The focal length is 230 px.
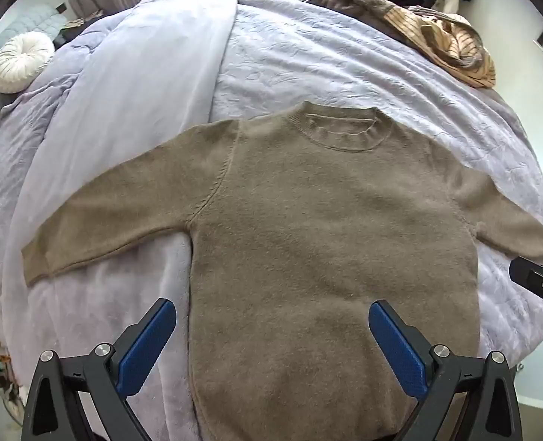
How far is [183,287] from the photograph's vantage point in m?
0.213

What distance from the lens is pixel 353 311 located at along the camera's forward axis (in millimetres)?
197

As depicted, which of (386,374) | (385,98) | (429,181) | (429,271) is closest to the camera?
(386,374)

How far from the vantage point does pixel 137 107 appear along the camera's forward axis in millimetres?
338

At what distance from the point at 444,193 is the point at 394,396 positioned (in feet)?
0.817

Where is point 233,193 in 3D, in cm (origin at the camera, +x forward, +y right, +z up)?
(25.0, -4.2, 3.0)

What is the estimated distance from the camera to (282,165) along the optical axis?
26.6 centimetres

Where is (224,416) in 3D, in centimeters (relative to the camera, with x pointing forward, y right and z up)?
(15.5, -4.4, -18.2)

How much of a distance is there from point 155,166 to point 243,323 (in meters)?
0.223

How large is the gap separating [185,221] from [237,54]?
377mm

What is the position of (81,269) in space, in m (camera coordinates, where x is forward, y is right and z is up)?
(0.222, -0.250, -0.060)

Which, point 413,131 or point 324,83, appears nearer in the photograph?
point 413,131

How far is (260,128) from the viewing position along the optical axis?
0.291 metres

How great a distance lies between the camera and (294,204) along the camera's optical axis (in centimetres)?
24.3

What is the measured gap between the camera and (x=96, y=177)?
27.0 centimetres

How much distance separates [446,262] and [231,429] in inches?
11.21

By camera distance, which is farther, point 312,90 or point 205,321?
point 312,90

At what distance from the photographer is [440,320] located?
0.180 meters

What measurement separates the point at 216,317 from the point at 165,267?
0.246ft

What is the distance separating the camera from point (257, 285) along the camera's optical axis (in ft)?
0.703

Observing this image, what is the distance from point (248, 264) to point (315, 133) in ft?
0.613

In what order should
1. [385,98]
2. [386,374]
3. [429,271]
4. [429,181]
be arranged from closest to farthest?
1. [386,374]
2. [429,271]
3. [429,181]
4. [385,98]
